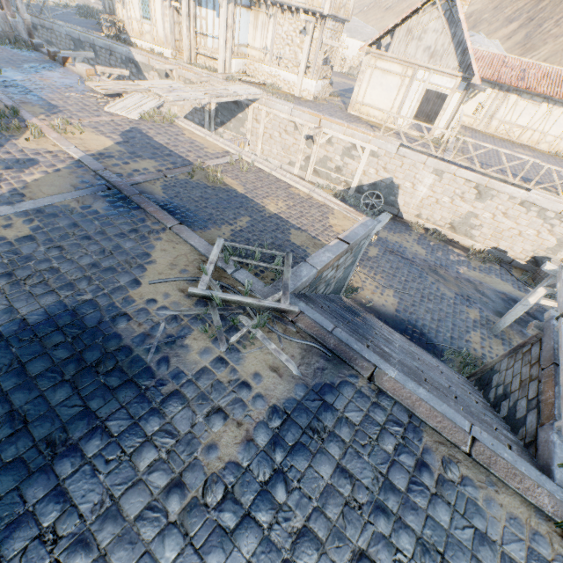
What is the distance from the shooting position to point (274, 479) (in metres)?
3.02

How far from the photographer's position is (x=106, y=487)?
271 cm

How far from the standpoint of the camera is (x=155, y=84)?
12.4 meters

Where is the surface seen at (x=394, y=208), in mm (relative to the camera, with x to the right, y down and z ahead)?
(6268, -4073, 15609)

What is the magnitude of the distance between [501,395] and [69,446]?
7775mm

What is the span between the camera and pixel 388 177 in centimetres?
1491

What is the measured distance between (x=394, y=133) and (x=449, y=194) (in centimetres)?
479

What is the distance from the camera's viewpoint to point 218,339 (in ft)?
13.3

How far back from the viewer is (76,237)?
16.6 feet

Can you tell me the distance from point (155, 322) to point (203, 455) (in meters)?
1.95

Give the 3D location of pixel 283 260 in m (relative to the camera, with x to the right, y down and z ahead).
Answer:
(0.05, -0.42, 5.77)

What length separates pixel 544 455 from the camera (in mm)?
3957

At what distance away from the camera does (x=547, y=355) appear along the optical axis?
5.38 m

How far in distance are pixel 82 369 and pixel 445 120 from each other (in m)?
19.1

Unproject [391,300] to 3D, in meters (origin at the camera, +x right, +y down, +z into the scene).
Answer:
(4.09, 0.71, 10.52)

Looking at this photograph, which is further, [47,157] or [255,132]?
[255,132]

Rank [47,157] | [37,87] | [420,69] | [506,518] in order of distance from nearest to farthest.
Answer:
1. [506,518]
2. [47,157]
3. [37,87]
4. [420,69]

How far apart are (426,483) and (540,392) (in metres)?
3.26

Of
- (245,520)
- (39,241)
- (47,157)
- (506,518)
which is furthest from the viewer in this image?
(47,157)

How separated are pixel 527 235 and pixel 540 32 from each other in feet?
192

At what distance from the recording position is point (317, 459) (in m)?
3.24

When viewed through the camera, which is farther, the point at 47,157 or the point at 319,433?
the point at 47,157
